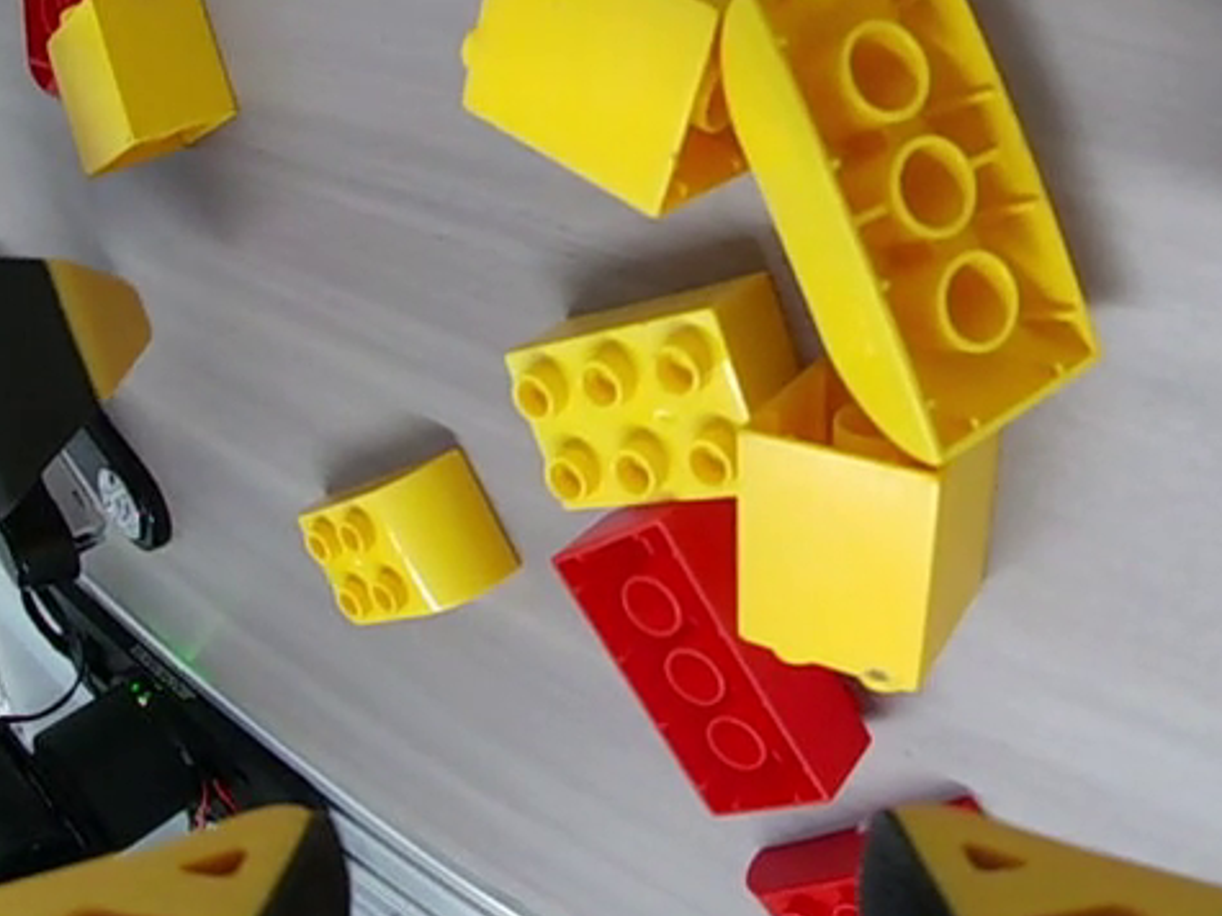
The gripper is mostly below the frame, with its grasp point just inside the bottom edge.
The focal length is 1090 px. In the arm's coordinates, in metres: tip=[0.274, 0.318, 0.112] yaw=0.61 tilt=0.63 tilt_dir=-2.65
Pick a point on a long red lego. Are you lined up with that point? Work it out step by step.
Long red lego: pixel (767, 732)
Spot straight below the gripper: (936, 528)
Error right in the picture ≈ -0.027 m
Error up in the picture ≈ -0.061 m
Picture right, in the arm's axes = (cos(yaw), sin(yaw)) = (cos(0.61), sin(0.61)) = (0.820, 0.573)
Picture up, in the arm's axes = (-sin(yaw), cos(yaw)) = (-0.573, 0.820)
Move = error right × picture right + error up × picture up = -0.027 × (0.820, 0.573) + (-0.061) × (-0.573, 0.820) = (0.013, -0.065) m
New position = tip + move = (0.274, 0.318) + (0.013, -0.065) = (0.287, 0.253) m
Distance to move = √(0.013² + (-0.065)²) = 0.066 m
Lined up (within 0.02 m)? 0.066 ≥ 0.02, so no
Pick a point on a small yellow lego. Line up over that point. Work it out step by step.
Small yellow lego: pixel (129, 52)
Spot straight below the gripper: (936, 528)
Error right in the picture ≈ -0.198 m
Error up in the picture ≈ 0.050 m
Picture right, in the arm's axes = (cos(yaw), sin(yaw)) = (cos(0.61), sin(0.61)) = (0.820, 0.573)
Picture up, in the arm's axes = (-sin(yaw), cos(yaw)) = (-0.573, 0.820)
Move = error right × picture right + error up × picture up = -0.198 × (0.820, 0.573) + 0.050 × (-0.573, 0.820) = (-0.191, -0.072) m
New position = tip + move = (0.274, 0.318) + (-0.191, -0.072) = (0.083, 0.246) m
Distance to move = √((-0.191)² + (-0.072)²) = 0.204 m
Lined up before moving (within 0.02 m)? 0.204 ≥ 0.02, so no
